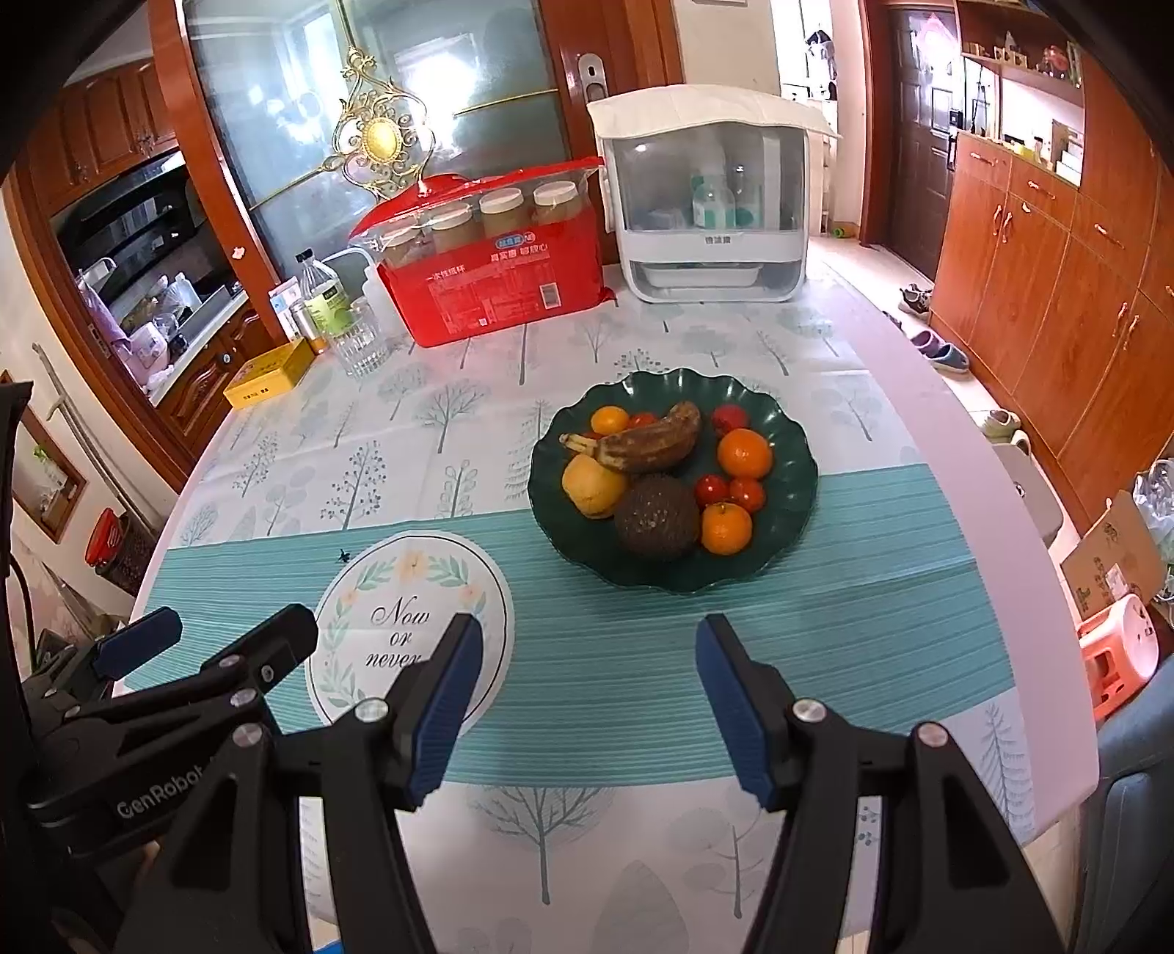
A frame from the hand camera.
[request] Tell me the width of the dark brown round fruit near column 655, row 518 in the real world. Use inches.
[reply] 2.4 in
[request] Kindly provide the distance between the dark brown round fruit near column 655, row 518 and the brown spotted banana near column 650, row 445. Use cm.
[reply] 5.5 cm
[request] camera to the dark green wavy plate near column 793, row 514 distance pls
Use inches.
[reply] 12.4 in
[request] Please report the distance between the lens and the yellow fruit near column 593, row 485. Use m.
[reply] 0.333 m
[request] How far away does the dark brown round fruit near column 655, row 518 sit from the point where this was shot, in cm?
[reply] 30.1 cm
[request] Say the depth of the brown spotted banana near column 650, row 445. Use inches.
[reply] 12.6 in
